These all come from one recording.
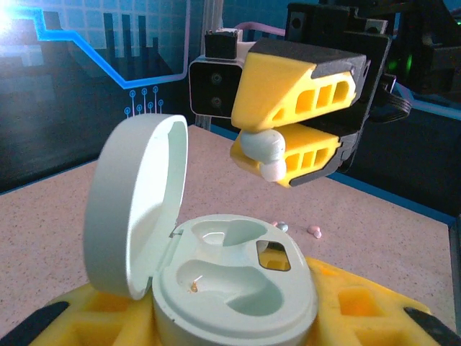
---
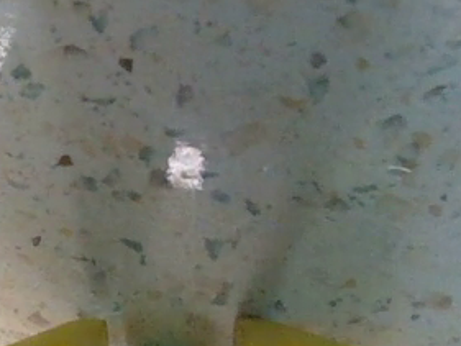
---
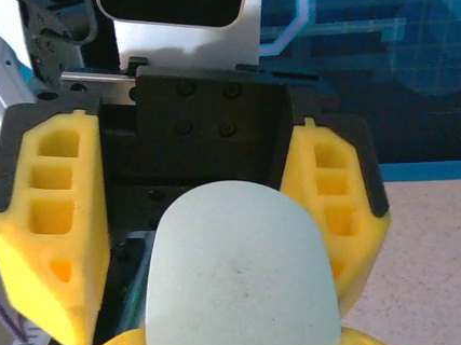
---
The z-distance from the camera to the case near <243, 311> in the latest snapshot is 80mm.
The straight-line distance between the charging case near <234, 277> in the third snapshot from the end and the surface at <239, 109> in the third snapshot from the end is 77mm.
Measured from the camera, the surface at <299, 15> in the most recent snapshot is 652mm away.
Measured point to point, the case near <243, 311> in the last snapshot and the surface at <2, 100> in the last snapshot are 408mm apart.
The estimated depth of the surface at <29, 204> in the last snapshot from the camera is 104mm.
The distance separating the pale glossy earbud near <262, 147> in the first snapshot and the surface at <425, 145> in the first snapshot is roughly 649mm.
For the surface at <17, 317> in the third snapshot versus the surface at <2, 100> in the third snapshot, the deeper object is the surface at <17, 317> in the third snapshot.
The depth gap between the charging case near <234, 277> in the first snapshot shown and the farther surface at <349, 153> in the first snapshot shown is 102mm.
